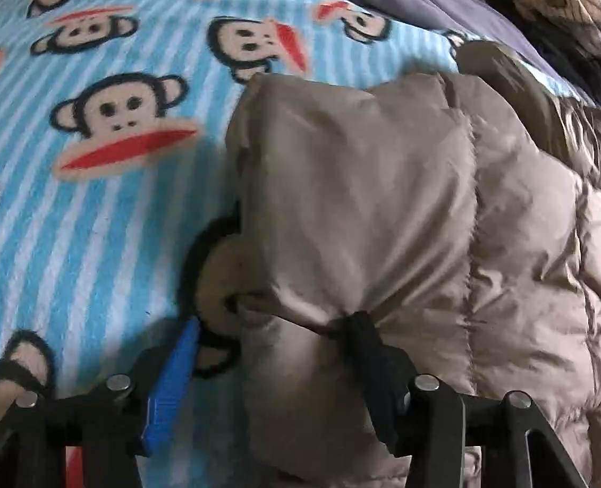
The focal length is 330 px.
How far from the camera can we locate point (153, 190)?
5.55 inches

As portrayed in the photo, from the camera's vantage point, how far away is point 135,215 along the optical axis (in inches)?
5.25

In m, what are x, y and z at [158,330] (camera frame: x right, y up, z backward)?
(-0.056, -0.035, -0.118)

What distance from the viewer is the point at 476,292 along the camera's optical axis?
0.117 metres

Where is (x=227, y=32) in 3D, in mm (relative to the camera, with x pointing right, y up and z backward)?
(-51, 155, -199)

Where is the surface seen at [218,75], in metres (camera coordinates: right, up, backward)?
(-0.050, 0.106, -0.181)

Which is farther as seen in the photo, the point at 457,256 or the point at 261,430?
the point at 457,256

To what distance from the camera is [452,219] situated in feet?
0.389

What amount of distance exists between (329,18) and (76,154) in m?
0.233

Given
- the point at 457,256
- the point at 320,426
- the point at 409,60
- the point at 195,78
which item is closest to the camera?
the point at 320,426

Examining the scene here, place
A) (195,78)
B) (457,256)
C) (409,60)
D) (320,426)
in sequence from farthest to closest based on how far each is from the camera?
(409,60)
(195,78)
(457,256)
(320,426)

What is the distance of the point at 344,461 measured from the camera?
90 mm

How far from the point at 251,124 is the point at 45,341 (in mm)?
122

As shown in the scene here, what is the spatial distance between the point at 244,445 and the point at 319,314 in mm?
63

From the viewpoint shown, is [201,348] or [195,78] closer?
[201,348]

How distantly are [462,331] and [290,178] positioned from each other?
0.087m

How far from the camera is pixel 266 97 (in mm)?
119

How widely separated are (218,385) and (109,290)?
0.194 feet

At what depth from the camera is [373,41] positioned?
0.243m

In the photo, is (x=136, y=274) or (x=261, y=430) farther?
(x=136, y=274)

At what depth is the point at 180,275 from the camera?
0.426 feet

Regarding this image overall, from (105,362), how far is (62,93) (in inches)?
6.21

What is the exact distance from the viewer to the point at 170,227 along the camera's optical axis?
137 mm
